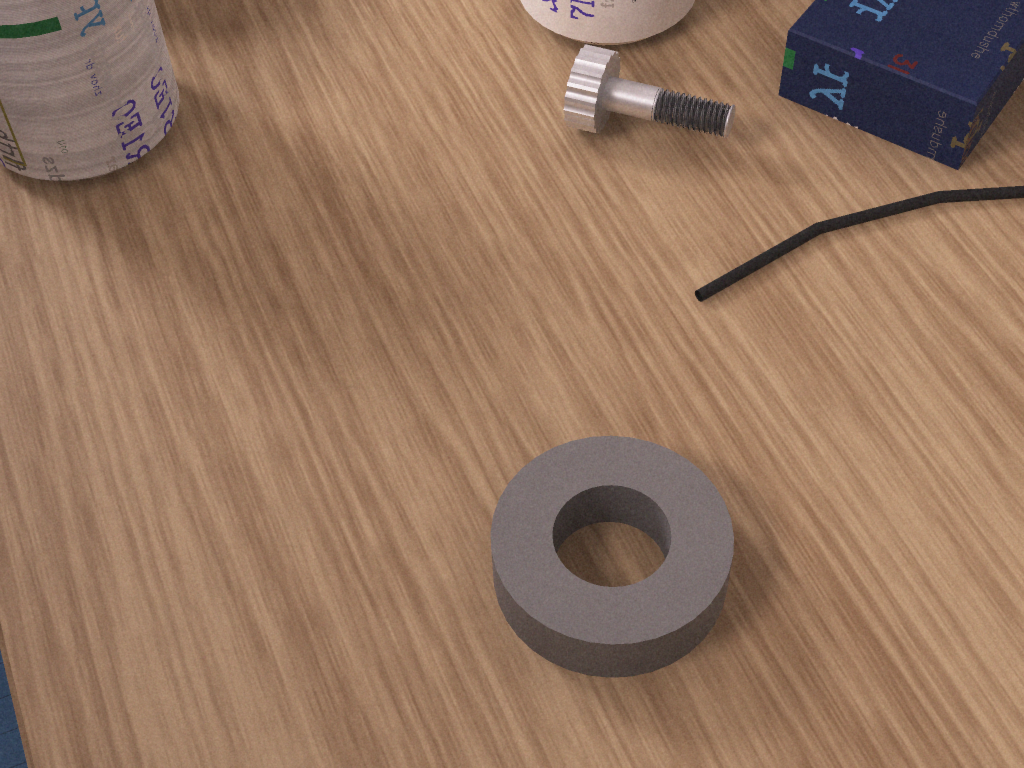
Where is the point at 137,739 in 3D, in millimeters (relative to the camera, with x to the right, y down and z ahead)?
(-98, 93, 389)

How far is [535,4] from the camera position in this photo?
0.55 meters

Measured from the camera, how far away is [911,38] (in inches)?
19.76

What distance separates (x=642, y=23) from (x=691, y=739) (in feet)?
0.89

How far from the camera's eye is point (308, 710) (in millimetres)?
393

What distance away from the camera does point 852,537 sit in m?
0.42

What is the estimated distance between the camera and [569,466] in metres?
0.41

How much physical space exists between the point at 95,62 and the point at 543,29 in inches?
6.66

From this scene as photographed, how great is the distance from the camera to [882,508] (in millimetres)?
426

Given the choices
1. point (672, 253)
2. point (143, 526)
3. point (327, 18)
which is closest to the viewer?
point (143, 526)

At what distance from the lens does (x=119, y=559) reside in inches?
16.64

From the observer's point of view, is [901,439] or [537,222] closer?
[901,439]

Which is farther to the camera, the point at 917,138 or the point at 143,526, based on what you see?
the point at 917,138

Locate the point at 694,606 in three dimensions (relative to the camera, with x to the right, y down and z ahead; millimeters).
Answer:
(47, 58, 387)

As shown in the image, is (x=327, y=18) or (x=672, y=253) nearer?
(x=672, y=253)

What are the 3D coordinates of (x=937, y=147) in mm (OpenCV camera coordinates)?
(144, -80, 504)

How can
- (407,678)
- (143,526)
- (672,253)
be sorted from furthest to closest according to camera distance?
(672,253) > (143,526) > (407,678)

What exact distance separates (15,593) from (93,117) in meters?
0.16

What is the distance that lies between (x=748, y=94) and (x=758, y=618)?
0.21m

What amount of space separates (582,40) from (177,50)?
15.1 centimetres

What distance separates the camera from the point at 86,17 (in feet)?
1.52

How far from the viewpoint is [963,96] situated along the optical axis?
48.4 centimetres

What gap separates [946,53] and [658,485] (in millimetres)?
194
